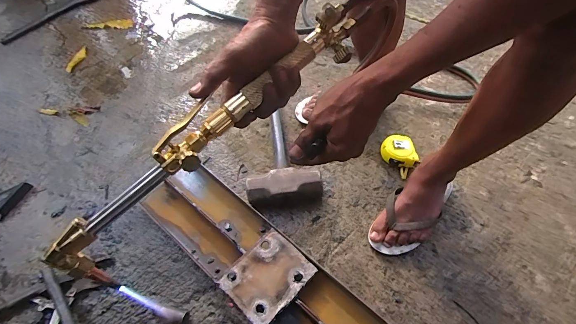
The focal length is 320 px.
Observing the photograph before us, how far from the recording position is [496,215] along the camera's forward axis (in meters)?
0.67

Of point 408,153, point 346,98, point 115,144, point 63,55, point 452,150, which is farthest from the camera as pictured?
point 63,55

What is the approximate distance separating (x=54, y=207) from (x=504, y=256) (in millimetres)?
949

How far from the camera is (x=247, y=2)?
109.9 cm

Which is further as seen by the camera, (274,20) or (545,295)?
(545,295)

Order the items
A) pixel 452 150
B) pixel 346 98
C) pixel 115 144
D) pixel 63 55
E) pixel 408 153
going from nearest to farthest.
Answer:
pixel 346 98
pixel 452 150
pixel 408 153
pixel 115 144
pixel 63 55

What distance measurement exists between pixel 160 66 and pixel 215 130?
2.272ft

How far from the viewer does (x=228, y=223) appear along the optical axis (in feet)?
2.17

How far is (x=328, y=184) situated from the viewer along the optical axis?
70.4 centimetres

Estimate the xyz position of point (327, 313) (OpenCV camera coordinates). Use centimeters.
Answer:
(7.1, 27.4, 56.2)

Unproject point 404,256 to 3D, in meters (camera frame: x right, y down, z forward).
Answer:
(0.229, 0.186, 0.613)

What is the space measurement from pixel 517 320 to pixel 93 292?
776 millimetres

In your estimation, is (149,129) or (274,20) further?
(149,129)

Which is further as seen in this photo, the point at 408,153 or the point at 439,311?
the point at 408,153

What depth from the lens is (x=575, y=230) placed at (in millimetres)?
651

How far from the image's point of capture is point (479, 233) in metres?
0.64

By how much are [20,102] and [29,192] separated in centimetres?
30.9

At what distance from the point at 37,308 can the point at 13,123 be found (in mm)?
508

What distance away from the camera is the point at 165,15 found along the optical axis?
1.09m

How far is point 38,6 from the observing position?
111.6 cm

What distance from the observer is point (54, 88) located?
35.88 inches

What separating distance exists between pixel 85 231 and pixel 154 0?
1.03 metres

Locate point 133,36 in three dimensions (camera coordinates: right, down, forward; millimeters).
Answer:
(-487, -397, 1033)
